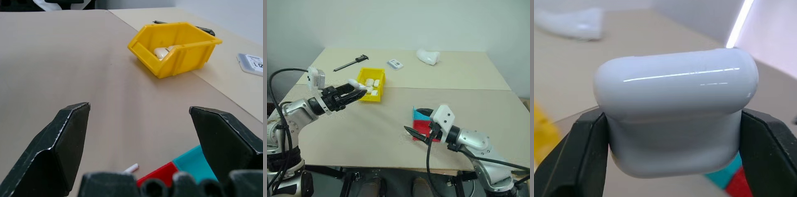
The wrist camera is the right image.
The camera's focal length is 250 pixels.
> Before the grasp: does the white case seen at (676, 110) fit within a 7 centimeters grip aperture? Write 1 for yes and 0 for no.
1
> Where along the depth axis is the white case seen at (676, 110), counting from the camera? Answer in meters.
Maybe 0.077 meters.
